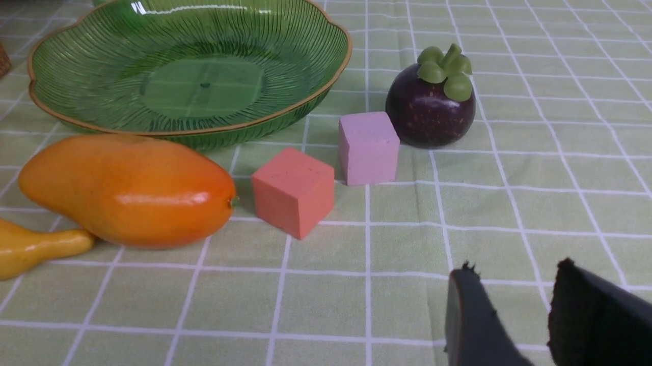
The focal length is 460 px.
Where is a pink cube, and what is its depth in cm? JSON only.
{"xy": [370, 143], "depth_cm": 29.1}
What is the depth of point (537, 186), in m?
0.313
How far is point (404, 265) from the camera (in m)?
0.265
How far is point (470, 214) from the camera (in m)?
0.294
